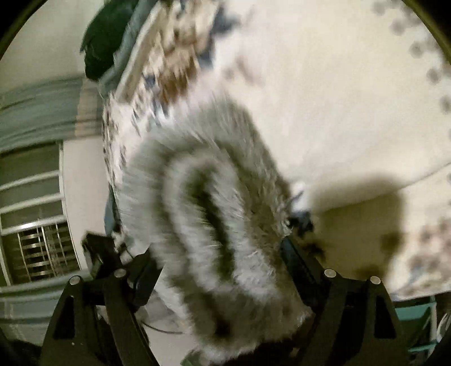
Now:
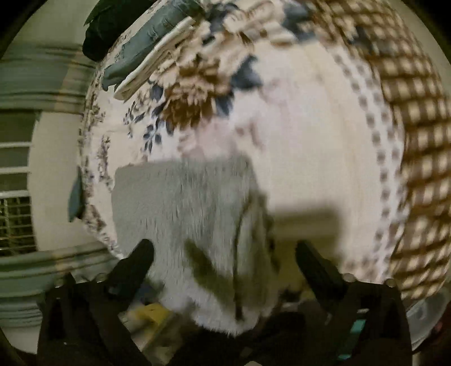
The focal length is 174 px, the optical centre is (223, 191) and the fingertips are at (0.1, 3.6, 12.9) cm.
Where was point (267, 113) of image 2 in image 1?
[253, 42]
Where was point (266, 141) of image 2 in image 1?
[262, 69]
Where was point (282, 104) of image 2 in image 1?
[267, 25]
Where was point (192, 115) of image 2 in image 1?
[180, 84]
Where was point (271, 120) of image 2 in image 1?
[260, 45]
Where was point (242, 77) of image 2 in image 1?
[219, 22]
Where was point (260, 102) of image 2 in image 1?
[243, 35]
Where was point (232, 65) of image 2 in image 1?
[207, 19]
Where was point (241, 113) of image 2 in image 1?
[225, 55]
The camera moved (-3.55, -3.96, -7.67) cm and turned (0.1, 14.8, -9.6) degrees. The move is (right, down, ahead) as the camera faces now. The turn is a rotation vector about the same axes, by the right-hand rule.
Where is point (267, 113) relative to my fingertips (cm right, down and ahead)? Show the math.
In image 1: (253, 42)
Lens distortion: too large to triangulate
Estimated depth ≈ 20.2 cm
Right of the camera ≈ 5.6 cm
Down from the camera ≈ -9.9 cm
From the fingertips = (right, down, depth) - fingertips = (5.6, -9.9, 20.2) - (0.1, 3.6, 12.9) = (5.5, -13.5, 7.3) cm
Between the fingers? no
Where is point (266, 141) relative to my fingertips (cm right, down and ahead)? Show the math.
In image 1: (262, 69)
Lens distortion: too large to triangulate
Estimated depth ≈ 20.7 cm
Right of the camera ≈ 5.4 cm
Down from the camera ≈ -6.3 cm
From the fingertips = (right, down, depth) - fingertips = (5.4, -6.3, 20.7) - (0.1, 3.6, 12.9) = (5.3, -9.9, 7.8) cm
Between the fingers? no
